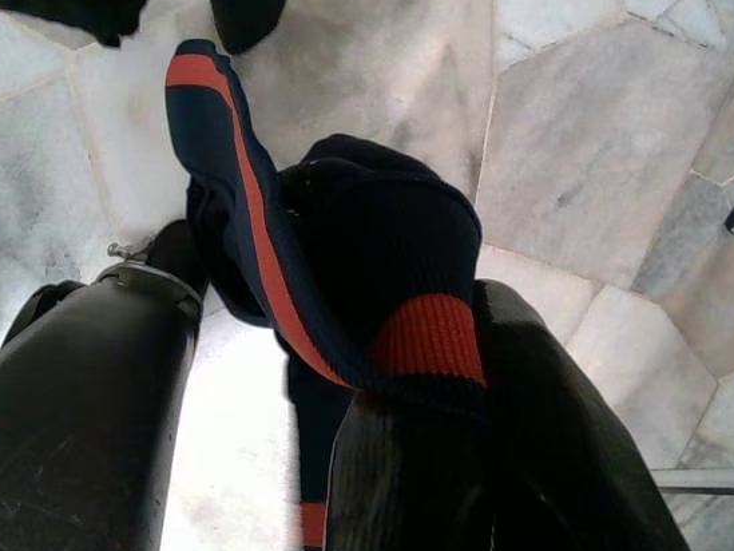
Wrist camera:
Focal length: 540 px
The surface at (328,62) is how far from the camera (m)?
0.604 m
What's the depth of the surface at (673,16) in this frame (m)?
0.675 m
What's the depth to the surface at (325,110) (m)?
0.611 m
How far from the camera would you say the surface at (6,62) is (m)?
0.548 m
From the surface at (328,62), how far is the surface at (673,16) (m)?
0.440 m
What distance is the surface at (226,372) from the camera at (m)?
0.636 m
Depth reading at the surface at (353,47) (m)?
0.606 m
